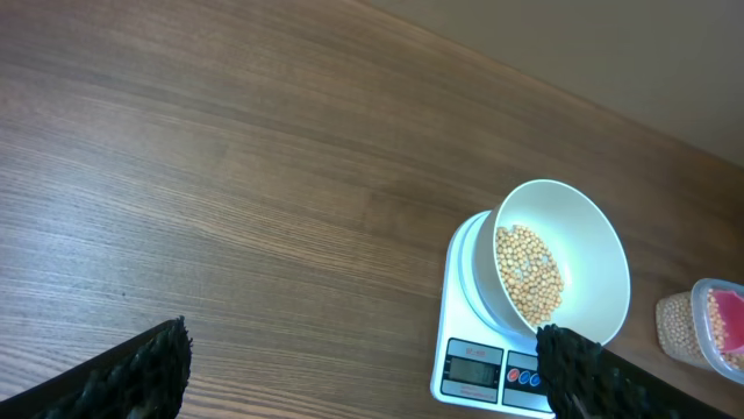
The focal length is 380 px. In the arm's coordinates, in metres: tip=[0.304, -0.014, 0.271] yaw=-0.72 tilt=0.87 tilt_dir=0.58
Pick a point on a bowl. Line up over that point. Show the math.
Bowl: pixel (546, 207)
Where the gripper would land: (278, 352)
Gap right in the image ≈ 0.271 m
Gap up in the image ≈ 0.152 m
Image right, in the arm's axes = (cos(yaw), sin(yaw)) = (cos(-0.72), sin(-0.72)) = (0.752, -0.659)
Image up, in the arm's axes = (-sin(yaw), cos(yaw)) = (0.659, 0.752)
Move = gap right * image right + gap up * image up = 0.271 * (0.752, -0.659) + 0.152 * (0.659, 0.752) = (0.304, -0.064) m
New position = tip + move = (0.304, -0.014) + (0.304, -0.064) = (0.608, -0.078) m
Length of the move = sqrt(0.304^2 + (-0.064)^2) = 0.311 m
Already lined up (within 0.02 m)? 0.311 >= 0.02, so no
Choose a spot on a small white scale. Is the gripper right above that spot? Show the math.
Small white scale: pixel (484, 376)
Where the gripper would land: (278, 352)
Gap right in the image ≈ 0.208 m
Gap up in the image ≈ -0.021 m
Image right, in the arm's axes = (cos(yaw), sin(yaw)) = (cos(-0.72), sin(-0.72)) = (0.752, -0.659)
Image up, in the arm's axes = (-sin(yaw), cos(yaw)) = (0.659, 0.752)
Move = gap right * image right + gap up * image up = 0.208 * (0.752, -0.659) + (-0.021) * (0.659, 0.752) = (0.143, -0.153) m
New position = tip + move = (0.304, -0.014) + (0.143, -0.153) = (0.447, -0.167) m
Length of the move = sqrt(0.143^2 + (-0.153)^2) = 0.209 m
Lined up (within 0.02 m)? 0.209 >= 0.02, so no
